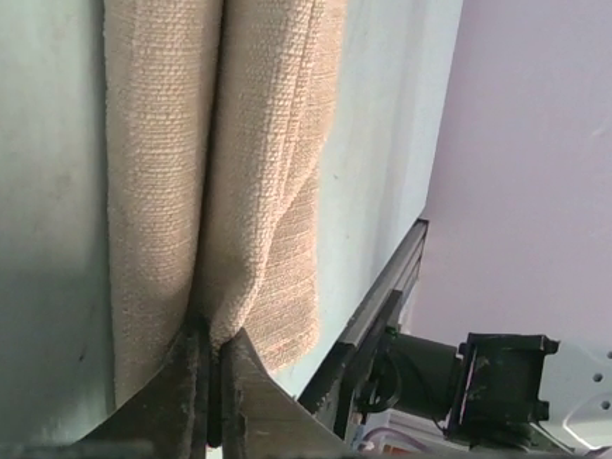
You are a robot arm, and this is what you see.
Say which is nearer to the lens: point (13, 235) or point (238, 340).
Point (13, 235).
